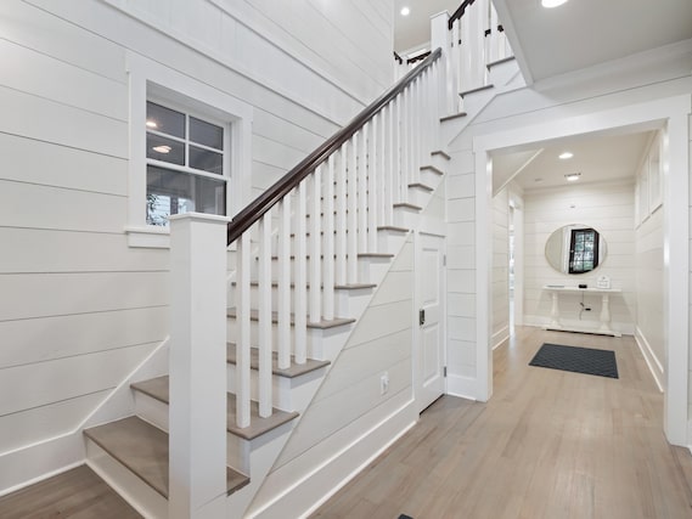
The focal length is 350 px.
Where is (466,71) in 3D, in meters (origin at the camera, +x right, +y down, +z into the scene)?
(1.17, -1.83, 3.38)

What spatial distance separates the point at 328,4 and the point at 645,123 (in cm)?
289

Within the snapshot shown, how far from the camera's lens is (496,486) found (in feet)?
6.15

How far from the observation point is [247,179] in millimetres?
2572

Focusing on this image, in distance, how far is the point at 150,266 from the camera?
2097 millimetres

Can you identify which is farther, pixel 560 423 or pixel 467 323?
pixel 467 323

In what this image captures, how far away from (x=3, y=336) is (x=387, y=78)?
4.24m

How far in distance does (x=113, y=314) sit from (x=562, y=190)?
7.11 metres

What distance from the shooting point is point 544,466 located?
2061 mm

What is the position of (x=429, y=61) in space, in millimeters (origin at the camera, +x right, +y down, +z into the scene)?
(728, -1715, 3017)

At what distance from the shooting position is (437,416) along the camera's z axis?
274cm

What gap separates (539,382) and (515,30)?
10.2 feet

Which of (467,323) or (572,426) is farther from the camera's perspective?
(467,323)

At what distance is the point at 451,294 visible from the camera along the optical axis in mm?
3167

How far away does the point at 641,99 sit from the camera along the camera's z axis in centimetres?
240

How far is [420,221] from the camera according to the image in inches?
106

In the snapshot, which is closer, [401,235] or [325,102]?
[401,235]

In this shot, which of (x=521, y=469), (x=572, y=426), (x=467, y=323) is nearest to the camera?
(x=521, y=469)

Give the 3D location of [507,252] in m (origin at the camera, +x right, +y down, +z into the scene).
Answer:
(2.76, -0.12, 5.91)

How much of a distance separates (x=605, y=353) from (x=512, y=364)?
1.55 meters

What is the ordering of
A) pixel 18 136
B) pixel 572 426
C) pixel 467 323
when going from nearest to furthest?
pixel 18 136, pixel 572 426, pixel 467 323

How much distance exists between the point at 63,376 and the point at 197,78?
1907 mm

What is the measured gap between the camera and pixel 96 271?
1.89 meters
